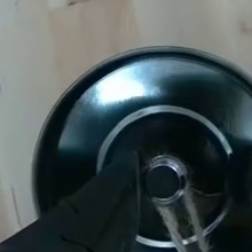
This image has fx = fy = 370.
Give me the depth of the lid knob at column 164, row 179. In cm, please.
11.6 cm.

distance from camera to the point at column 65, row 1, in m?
0.197 m.

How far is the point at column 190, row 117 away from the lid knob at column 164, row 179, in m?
0.021 m.

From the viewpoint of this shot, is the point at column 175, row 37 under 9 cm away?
No.

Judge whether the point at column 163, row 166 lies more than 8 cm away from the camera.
Yes.

